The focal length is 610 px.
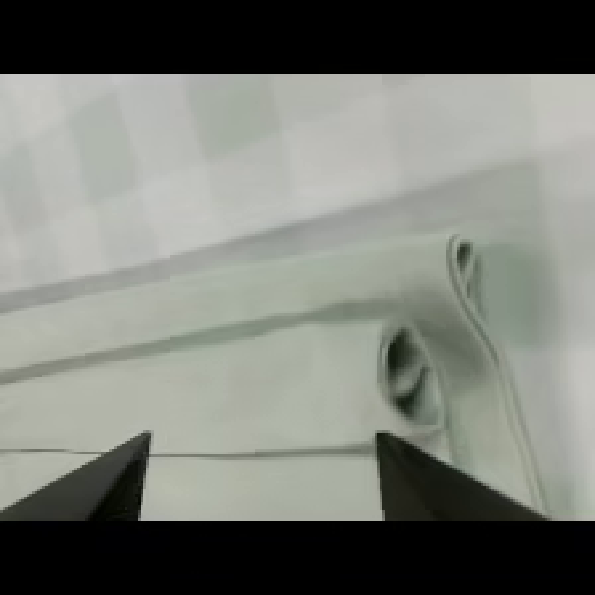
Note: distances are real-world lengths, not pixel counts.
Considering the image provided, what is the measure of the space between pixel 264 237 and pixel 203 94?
5.8cm

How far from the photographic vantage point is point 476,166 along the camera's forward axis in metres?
0.169

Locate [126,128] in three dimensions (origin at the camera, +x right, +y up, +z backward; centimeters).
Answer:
(-5.7, 8.7, -26.1)

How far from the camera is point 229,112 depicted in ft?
0.726

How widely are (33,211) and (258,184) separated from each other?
16.6cm

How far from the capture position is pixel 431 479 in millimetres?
156

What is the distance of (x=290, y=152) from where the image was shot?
20.7 centimetres

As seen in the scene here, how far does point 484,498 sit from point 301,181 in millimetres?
118

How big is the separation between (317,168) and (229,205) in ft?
0.151

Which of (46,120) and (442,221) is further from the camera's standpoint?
(46,120)

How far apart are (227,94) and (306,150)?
0.041 metres

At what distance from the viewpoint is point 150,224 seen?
27.1cm

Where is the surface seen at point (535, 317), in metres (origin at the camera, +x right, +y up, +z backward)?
(0.078, 0.004, -0.172)

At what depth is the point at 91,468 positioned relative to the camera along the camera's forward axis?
16.1 cm

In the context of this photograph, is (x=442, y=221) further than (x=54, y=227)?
No

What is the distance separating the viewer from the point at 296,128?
0.205 meters

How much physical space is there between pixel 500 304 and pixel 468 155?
0.043 m

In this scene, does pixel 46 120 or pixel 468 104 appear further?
pixel 46 120

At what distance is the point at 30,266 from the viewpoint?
0.355 meters

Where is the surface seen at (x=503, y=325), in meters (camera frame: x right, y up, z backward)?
(0.072, 0.002, -0.179)

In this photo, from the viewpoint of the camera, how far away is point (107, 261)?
303mm
